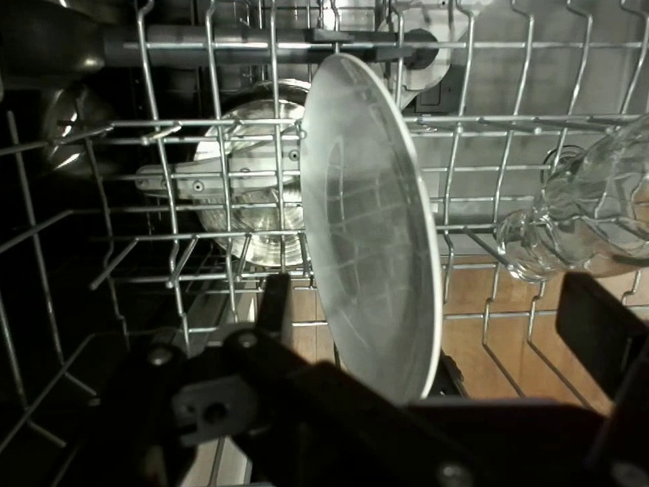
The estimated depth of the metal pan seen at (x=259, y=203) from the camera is 380 mm.
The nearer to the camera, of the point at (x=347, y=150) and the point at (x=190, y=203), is the point at (x=347, y=150).
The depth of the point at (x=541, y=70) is 727 mm.
